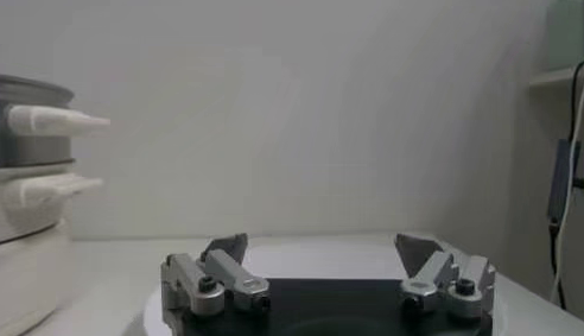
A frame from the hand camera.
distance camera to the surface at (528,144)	76.8 centimeters.
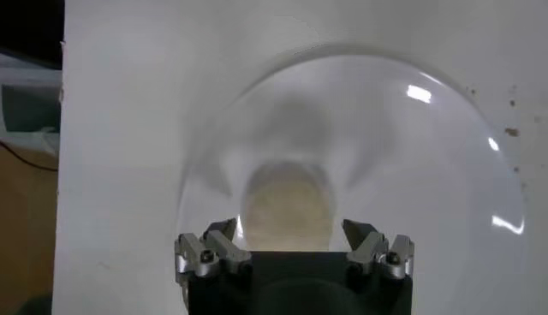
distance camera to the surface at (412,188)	25.9 centimeters.
